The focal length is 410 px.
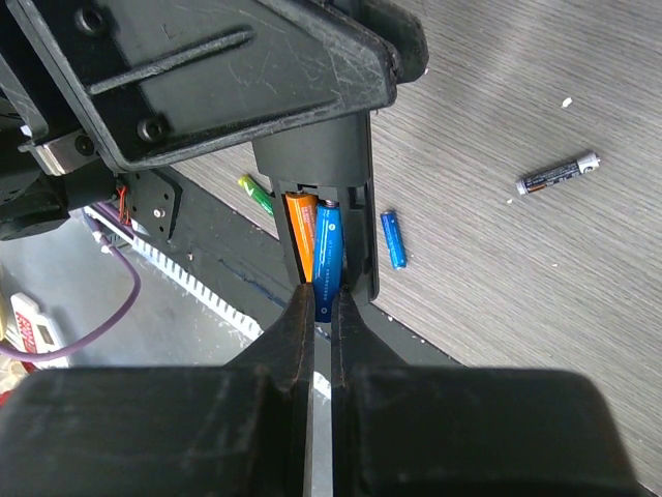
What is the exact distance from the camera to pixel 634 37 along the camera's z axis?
0.635ft

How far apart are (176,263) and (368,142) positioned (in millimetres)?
363

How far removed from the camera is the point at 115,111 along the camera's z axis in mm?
112

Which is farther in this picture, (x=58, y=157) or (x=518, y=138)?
(x=518, y=138)

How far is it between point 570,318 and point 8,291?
80.8cm

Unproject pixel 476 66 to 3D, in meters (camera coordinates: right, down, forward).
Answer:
(0.082, -0.104, 0.230)

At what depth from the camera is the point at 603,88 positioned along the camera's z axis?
0.21 meters

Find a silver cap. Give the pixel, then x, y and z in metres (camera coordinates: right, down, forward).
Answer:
(589, 163), at (0.137, -0.045, 0.214)

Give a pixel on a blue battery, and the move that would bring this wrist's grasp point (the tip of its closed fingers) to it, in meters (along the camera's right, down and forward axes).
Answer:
(328, 250), offset (0.001, -0.017, -0.013)

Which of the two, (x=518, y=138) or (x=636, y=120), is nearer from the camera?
(x=636, y=120)

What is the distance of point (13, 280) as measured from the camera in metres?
0.65

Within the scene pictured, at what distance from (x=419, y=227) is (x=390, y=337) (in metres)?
0.10

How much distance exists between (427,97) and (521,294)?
14.2cm

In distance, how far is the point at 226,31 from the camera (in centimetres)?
9.8

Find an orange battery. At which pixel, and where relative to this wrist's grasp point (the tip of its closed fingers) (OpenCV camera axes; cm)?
[301,233], offset (-0.8, -2.3, -0.9)

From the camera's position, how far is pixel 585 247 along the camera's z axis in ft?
0.78

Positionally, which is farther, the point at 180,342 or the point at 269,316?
the point at 180,342

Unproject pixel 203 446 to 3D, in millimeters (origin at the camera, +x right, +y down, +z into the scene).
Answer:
(-11, 17, 35)

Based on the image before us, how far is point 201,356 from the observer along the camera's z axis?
0.47 meters

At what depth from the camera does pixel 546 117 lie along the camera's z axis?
0.732 feet
